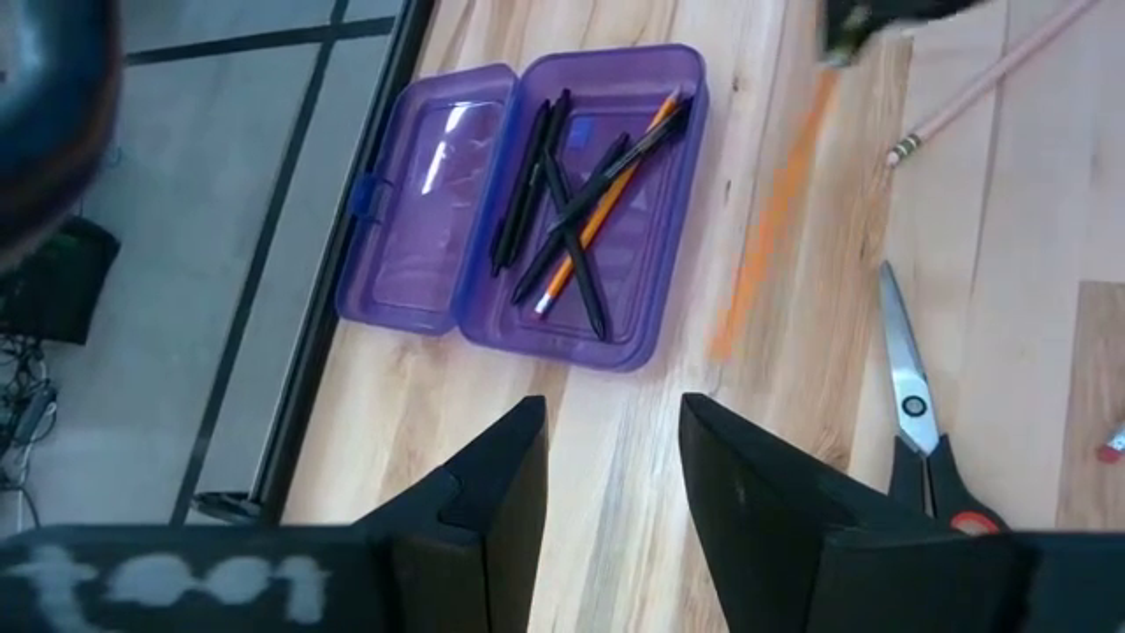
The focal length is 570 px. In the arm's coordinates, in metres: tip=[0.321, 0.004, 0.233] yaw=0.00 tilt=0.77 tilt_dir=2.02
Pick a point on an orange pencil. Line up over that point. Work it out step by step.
Orange pencil: at (665, 111)
Spot straight below the gripper: (753, 483)
Offset right in the image: about -0.030 m
Offset up in the image: about 0.243 m
Image right, in the arm's axes = (cos(yaw), sin(yaw)) = (cos(0.00), sin(0.00)) = (1.000, 0.000)
Image up, in the arm's axes = (-sin(yaw), cos(yaw)) = (0.000, 1.000)
Move = offset right * image right + offset up * image up = -0.030 * (1.000, 0.000) + 0.243 * (0.000, 1.000) = (-0.030, 0.243) m
Target = tip + move = (0.321, 0.004) + (-0.030, 0.243) = (0.291, 0.247) m
Length of the move = sqrt((-0.030)^2 + 0.243^2) = 0.245 m
Lined up before moving (within 0.02 m)? 0.245 >= 0.02, so no
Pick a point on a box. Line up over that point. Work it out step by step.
Box: at (419, 287)
Spot straight below the gripper: (753, 483)
Offset right in the image: about -0.239 m
Offset up in the image: about 0.155 m
Image right, in the arm's axes = (cos(yaw), sin(yaw)) = (cos(0.00), sin(0.00)) = (1.000, 0.000)
Image up, in the arm's axes = (-sin(yaw), cos(yaw)) = (0.000, 1.000)
Move = offset right * image right + offset up * image up = -0.239 * (1.000, 0.000) + 0.155 * (0.000, 1.000) = (-0.239, 0.155) m
Target = tip + move = (0.321, 0.004) + (-0.239, 0.155) = (0.082, 0.159) m
Length of the move = sqrt((-0.239)^2 + 0.155^2) = 0.285 m
Lined up before moving (within 0.02 m)? 0.285 >= 0.02, so no
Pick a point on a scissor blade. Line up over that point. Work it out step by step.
Scissor blade: at (920, 433)
Spot straight below the gripper: (753, 483)
Offset right in the image: about 0.085 m
Offset up in the image: about 0.022 m
Image right, in the arm's axes = (cos(yaw), sin(yaw)) = (cos(0.00), sin(0.00)) = (1.000, 0.000)
Image up, in the arm's axes = (-sin(yaw), cos(yaw)) = (0.000, 1.000)
Move = offset right * image right + offset up * image up = 0.085 * (1.000, 0.000) + 0.022 * (0.000, 1.000) = (0.085, 0.022) m
Target = tip + move = (0.321, 0.004) + (0.085, 0.022) = (0.406, 0.026) m
Length of the move = sqrt(0.085^2 + 0.022^2) = 0.088 m
Lined up before moving (within 0.02 m)? 0.088 >= 0.02, so no
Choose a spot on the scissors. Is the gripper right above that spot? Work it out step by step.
Scissors: at (927, 486)
Spot straight below the gripper: (753, 483)
Offset right in the image: about 0.084 m
Offset up in the image: about -0.004 m
Image right, in the arm's axes = (cos(yaw), sin(yaw)) = (cos(0.00), sin(0.00)) = (1.000, 0.000)
Image up, in the arm's axes = (-sin(yaw), cos(yaw)) = (0.000, 1.000)
Move = offset right * image right + offset up * image up = 0.084 * (1.000, 0.000) + (-0.004) * (0.000, 1.000) = (0.084, -0.004) m
Target = tip + move = (0.321, 0.004) + (0.084, -0.004) = (0.405, 0.000) m
Length of the move = sqrt(0.084^2 + (-0.004)^2) = 0.084 m
Lined up (within 0.02 m)? 0.084 >= 0.02, so no
